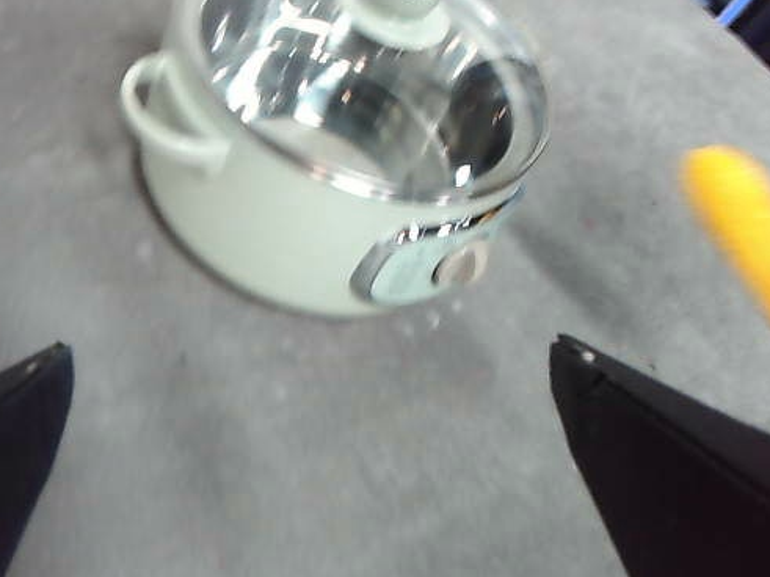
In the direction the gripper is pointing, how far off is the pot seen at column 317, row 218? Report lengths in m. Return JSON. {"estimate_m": 0.230}
